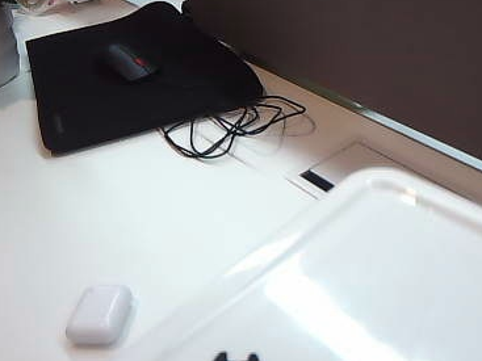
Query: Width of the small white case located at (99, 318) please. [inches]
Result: about 2 inches
